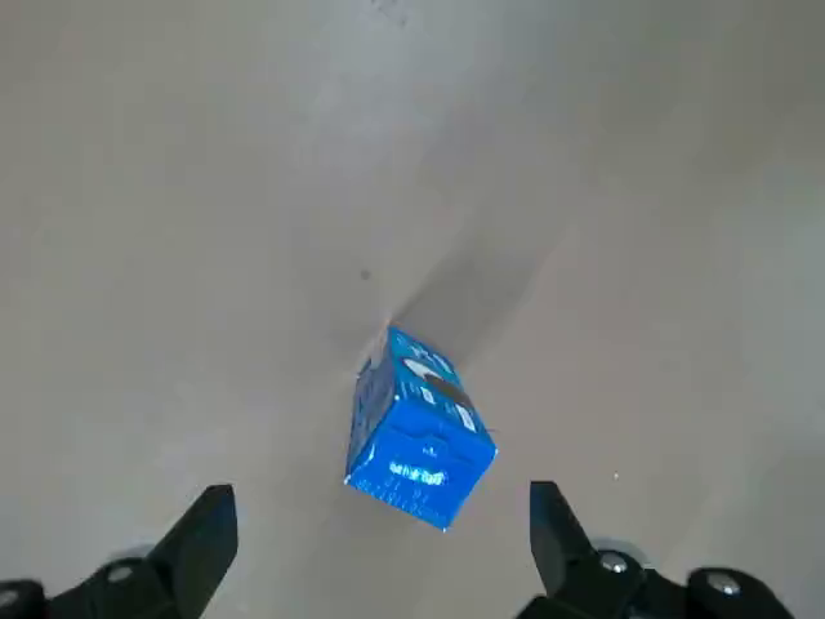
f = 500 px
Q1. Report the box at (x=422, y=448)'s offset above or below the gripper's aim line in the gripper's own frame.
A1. Down 2.4 cm.

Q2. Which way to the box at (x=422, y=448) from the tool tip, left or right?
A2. Right.

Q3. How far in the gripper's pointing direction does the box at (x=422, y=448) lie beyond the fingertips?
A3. 9.0 cm.

